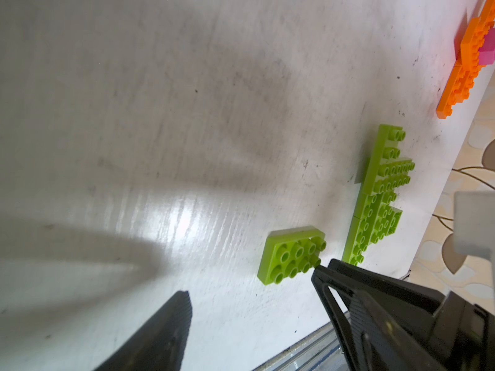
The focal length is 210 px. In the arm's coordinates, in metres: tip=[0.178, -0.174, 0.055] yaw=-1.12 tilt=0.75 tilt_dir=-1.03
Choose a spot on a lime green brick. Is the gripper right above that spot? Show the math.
Lime green brick: at (292, 250)
Where the gripper would land: (221, 252)
Gap right in the image ≈ 0.053 m
Gap up in the image ≈ -0.022 m
Image right, in the arm's axes = (cos(yaw), sin(yaw)) = (cos(-1.12), sin(-1.12)) = (0.436, -0.900)
Image up, in the arm's axes = (-sin(yaw), cos(yaw)) = (0.900, 0.436)
Move = gap right * image right + gap up * image up = 0.053 * (0.436, -0.900) + (-0.022) * (0.900, 0.436) = (0.003, -0.057) m
Goal = tip + move = (0.178, -0.174) + (0.003, -0.057) = (0.181, -0.231) m
Distance to move = sqrt(0.003^2 + (-0.057)^2) = 0.057 m
Lined up (within 0.02 m)? 0.057 >= 0.02, so no
